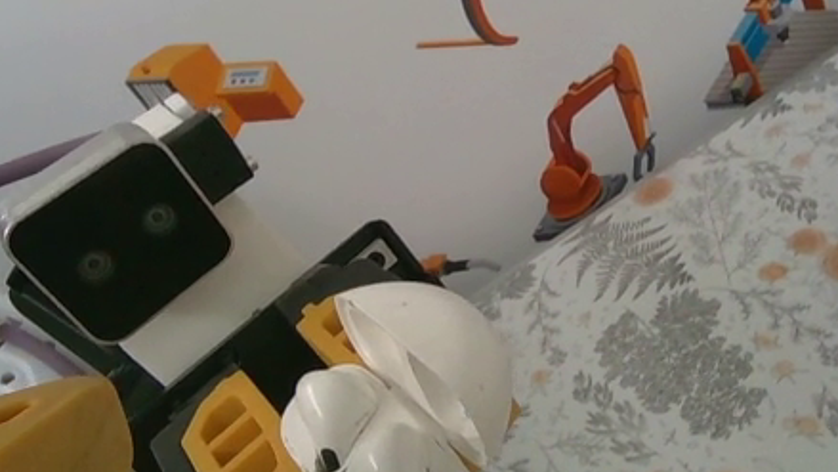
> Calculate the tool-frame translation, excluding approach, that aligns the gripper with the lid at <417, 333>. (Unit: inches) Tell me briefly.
It's 0.7 in to the left and 1.3 in down.
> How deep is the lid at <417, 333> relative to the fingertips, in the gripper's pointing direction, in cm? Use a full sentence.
Counting only the direction the gripper points, the lid at <417, 333> is ahead of the jaw tips by 5.4 cm.
